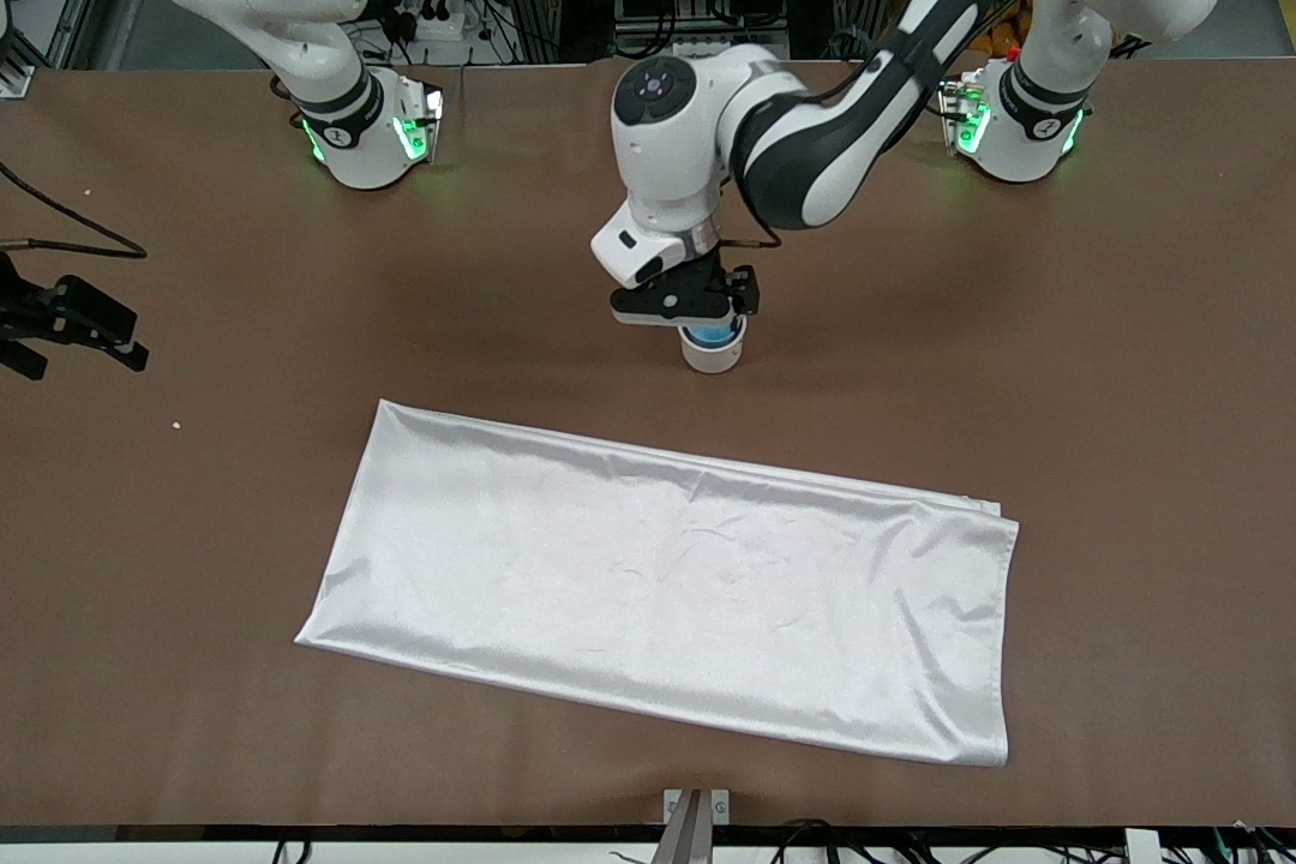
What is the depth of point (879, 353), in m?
1.155
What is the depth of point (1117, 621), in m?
1.021
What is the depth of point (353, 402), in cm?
115.1
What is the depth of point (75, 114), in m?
1.340
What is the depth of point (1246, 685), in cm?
99.0
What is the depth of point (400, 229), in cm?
124.5
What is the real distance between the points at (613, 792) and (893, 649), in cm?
38.7
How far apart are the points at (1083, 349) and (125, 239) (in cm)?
148.6
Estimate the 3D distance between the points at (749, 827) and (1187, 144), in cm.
123.4
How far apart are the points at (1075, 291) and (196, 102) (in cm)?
146.2
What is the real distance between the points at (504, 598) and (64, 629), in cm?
58.4
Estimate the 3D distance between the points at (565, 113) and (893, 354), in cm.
66.9
